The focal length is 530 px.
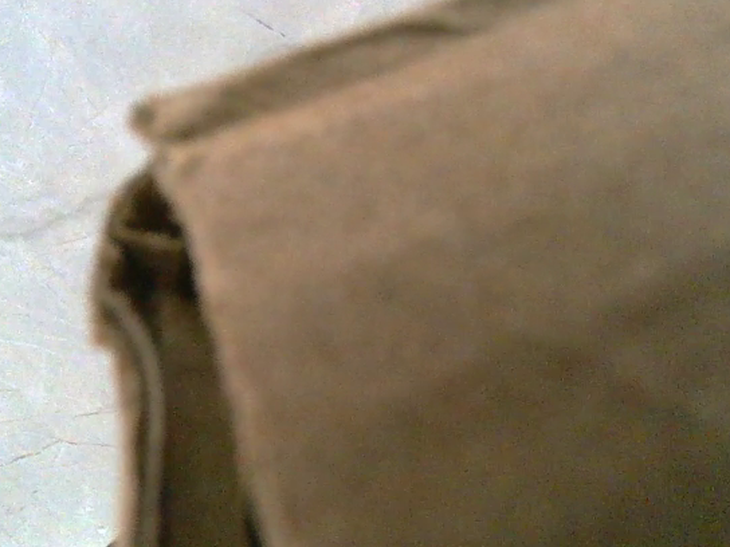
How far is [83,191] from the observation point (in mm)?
271

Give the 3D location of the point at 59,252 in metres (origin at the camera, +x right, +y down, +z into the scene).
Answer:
(-0.163, -0.011, 0.272)

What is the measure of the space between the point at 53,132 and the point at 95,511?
8.50 inches

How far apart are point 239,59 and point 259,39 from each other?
16 mm

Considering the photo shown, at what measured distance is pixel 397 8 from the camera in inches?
11.71

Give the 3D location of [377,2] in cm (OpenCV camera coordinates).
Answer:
(0.7, -15.2, 29.4)

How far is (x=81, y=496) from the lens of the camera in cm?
29.5

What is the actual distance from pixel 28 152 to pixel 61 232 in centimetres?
4.4

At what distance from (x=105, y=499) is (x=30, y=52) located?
248 mm

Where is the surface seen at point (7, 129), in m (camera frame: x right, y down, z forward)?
(-0.183, -0.074, 0.257)

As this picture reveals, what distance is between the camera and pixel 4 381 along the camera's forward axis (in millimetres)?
275

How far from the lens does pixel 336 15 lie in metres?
0.290

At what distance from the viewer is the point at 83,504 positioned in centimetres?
29.6

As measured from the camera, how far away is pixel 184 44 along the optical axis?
27.2 centimetres

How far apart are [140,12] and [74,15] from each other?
0.106 ft

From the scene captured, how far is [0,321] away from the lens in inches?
10.63

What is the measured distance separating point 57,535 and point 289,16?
0.324 meters

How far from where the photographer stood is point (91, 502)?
297 millimetres
